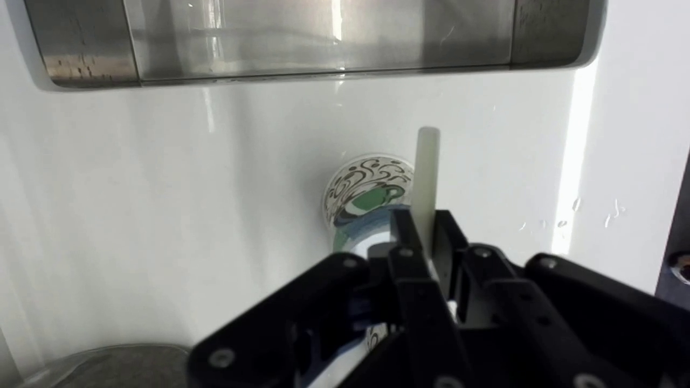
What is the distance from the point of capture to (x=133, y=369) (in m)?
0.328

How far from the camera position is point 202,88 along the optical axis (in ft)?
0.968

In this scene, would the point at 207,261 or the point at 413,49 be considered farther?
the point at 413,49

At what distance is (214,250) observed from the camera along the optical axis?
0.342 m

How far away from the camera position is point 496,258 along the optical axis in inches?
4.96

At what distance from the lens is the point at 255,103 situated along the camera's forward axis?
299 mm

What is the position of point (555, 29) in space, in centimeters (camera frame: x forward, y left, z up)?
(35.4, -18.5, 14.8)

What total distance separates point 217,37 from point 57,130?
20.1 centimetres

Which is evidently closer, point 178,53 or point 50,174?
point 50,174

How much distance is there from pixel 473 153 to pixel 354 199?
0.116 metres

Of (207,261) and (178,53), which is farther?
(178,53)

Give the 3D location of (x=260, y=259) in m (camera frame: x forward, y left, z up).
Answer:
(0.345, 0.076, -0.056)

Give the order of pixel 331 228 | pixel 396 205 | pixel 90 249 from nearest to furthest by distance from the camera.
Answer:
pixel 396 205
pixel 331 228
pixel 90 249

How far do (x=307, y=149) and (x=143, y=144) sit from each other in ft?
0.420

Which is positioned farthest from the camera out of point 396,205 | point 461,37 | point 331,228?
point 461,37

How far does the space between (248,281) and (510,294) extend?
290 millimetres

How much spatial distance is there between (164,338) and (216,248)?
0.369ft

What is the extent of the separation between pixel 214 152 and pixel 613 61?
0.308 metres

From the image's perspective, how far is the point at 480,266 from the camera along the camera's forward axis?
0.120 meters

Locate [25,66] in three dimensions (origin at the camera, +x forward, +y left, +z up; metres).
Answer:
(0.290, 0.236, 0.095)

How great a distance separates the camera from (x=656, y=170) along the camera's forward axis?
1.046 feet

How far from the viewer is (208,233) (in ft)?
1.103

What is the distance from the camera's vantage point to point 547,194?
1.067 feet
